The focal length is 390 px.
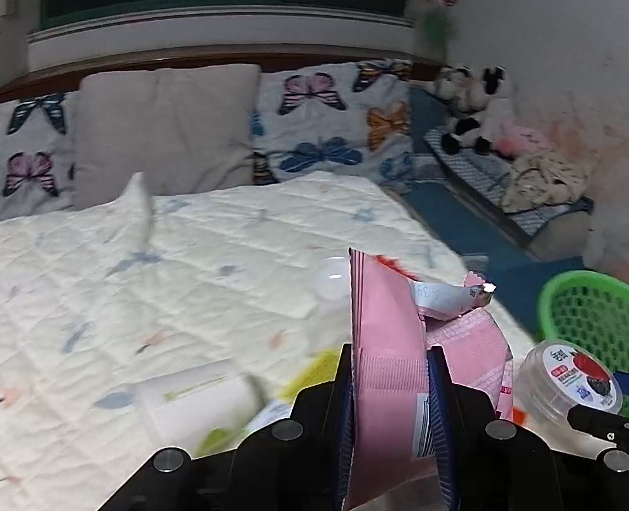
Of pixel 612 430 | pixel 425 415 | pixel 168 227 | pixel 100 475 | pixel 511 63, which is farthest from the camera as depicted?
pixel 511 63

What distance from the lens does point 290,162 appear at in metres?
1.199

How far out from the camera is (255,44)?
5.706 feet

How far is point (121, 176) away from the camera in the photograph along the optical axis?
1055mm

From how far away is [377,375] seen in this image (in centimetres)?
10.6

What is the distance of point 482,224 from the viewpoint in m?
1.218

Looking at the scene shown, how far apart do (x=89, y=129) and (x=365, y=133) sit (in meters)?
0.894

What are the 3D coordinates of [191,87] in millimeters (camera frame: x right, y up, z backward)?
(-387, 496, -1065)

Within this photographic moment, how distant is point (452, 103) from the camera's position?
1.377 meters

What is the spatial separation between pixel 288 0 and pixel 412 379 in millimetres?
2146

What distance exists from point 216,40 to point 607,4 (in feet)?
5.484

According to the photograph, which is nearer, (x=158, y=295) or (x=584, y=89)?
(x=158, y=295)

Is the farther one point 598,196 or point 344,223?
point 598,196

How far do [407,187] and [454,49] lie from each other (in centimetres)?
80.7

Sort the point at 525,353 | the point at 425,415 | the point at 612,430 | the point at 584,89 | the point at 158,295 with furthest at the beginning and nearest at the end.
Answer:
the point at 584,89
the point at 158,295
the point at 525,353
the point at 612,430
the point at 425,415

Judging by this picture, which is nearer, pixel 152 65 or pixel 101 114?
pixel 101 114

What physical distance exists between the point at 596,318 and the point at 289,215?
1.638 feet

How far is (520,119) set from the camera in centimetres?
126.6

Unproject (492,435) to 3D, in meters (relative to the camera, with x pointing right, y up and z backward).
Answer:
(0.035, -0.037, -0.067)

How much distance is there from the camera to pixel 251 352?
1.165 ft

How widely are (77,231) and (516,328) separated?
1.993 ft

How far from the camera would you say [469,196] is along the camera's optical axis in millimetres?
1298

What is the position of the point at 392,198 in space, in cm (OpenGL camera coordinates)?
(12.9, 9.5, -63.7)
